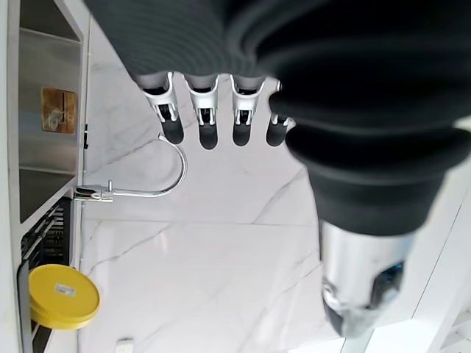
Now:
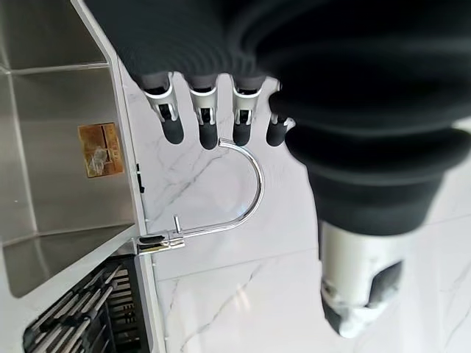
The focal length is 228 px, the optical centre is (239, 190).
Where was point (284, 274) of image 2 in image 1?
[185, 235]
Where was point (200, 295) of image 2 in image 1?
[116, 235]
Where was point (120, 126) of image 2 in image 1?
[79, 95]
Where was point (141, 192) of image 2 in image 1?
[85, 148]
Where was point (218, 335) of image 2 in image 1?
[124, 265]
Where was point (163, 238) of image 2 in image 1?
[96, 192]
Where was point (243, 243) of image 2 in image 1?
[161, 207]
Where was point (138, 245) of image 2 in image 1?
[75, 193]
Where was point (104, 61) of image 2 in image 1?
[77, 39]
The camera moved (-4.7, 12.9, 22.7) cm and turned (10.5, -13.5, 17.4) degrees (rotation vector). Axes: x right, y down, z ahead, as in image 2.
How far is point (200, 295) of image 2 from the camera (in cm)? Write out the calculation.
Match in image 1: (116, 235)
Lens distortion: small
With the camera's turn undone = (116, 235) rotated by (-10.5, 13.5, -17.4) degrees = (197, 301)
Shift in y = 301 − 295 = 6 px, too small to triangulate
Estimated depth ≈ 65.8 cm
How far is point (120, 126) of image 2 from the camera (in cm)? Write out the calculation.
Match in image 1: (79, 95)
Lens distortion: small
With the camera's turn undone = (79, 95) rotated by (-10.5, 13.5, -17.4) degrees = (141, 185)
Shift in y = 185 − 126 = 59 px
Pixels from centre = 185 − 190 = -5 px
Depth = (focal length × move down − pixels from centre × move ahead) / shift = (228 × 12.9 − (-5) × 22.7) / 59 = (2941.2 − (-113.5)) / 59 = 3054.7 / 59 = 51.8 cm
